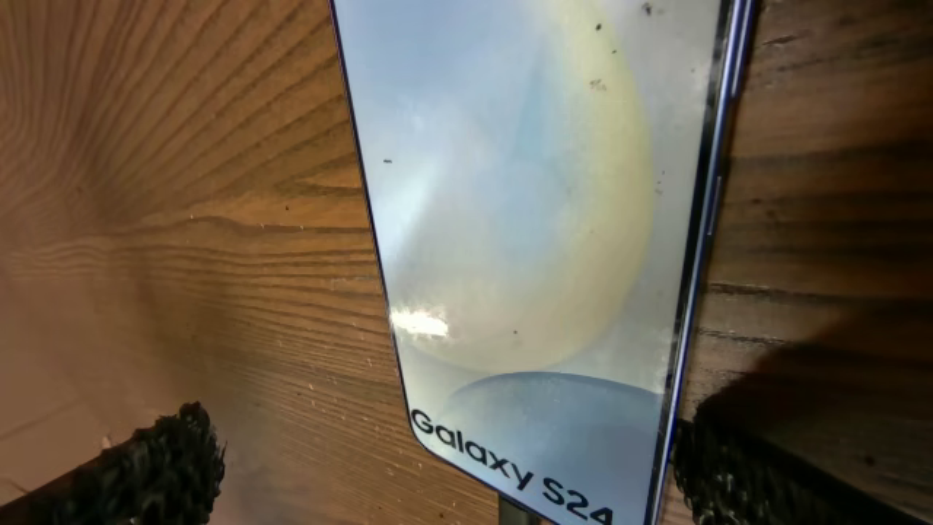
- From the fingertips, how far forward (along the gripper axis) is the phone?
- 10 millimeters
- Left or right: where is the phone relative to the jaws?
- right
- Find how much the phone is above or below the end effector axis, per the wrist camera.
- 62 millimeters up
